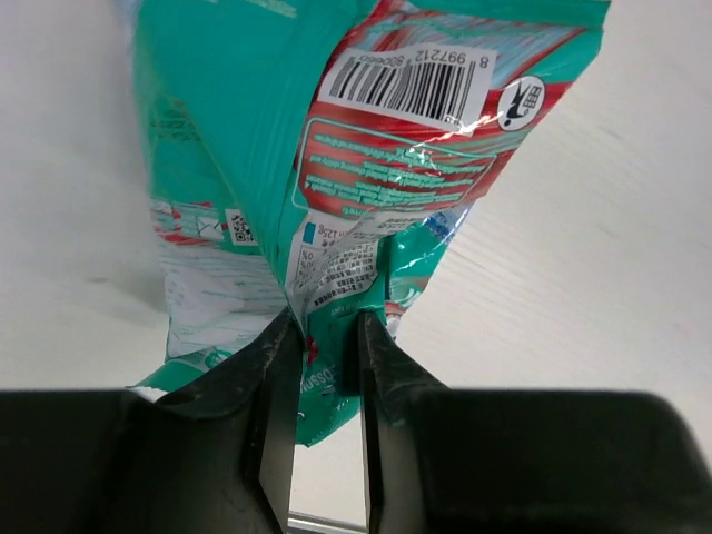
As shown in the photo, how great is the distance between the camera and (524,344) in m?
0.227

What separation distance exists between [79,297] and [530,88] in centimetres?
18.9

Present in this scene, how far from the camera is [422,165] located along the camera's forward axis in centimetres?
10.1

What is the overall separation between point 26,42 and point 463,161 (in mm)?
137

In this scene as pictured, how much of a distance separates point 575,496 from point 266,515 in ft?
0.251

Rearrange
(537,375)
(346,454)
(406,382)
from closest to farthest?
(406,382), (537,375), (346,454)

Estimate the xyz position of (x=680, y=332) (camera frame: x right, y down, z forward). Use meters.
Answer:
(0.178, 0.032, 0.231)

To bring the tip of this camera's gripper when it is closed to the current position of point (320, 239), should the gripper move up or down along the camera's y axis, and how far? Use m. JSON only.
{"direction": "up", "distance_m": 0.025}

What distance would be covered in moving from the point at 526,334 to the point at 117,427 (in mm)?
216

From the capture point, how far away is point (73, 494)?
34 mm

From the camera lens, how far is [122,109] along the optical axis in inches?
5.75

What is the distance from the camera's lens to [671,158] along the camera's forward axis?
0.173 m

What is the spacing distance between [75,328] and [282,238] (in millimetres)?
140

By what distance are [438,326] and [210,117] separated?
0.148 m

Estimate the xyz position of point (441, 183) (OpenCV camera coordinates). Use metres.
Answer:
(0.023, -0.021, 0.105)

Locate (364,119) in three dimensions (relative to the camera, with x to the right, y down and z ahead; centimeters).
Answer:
(0.4, -3.4, 9.7)

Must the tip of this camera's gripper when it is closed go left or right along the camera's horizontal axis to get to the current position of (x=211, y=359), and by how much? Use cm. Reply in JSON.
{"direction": "left", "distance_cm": 4.6}

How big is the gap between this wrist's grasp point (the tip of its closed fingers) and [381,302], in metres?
0.022

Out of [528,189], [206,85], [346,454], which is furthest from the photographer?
[346,454]

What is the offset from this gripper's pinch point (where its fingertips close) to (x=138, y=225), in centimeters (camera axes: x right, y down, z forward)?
(-7.7, -3.5, 2.2)

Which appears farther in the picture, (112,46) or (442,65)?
(112,46)

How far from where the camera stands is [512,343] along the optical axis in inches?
8.87

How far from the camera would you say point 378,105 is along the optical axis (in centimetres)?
9.6

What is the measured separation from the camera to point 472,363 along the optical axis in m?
0.232

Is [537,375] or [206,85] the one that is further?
[537,375]

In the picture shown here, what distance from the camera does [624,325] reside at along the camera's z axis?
0.737ft

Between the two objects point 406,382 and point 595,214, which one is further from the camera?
point 595,214
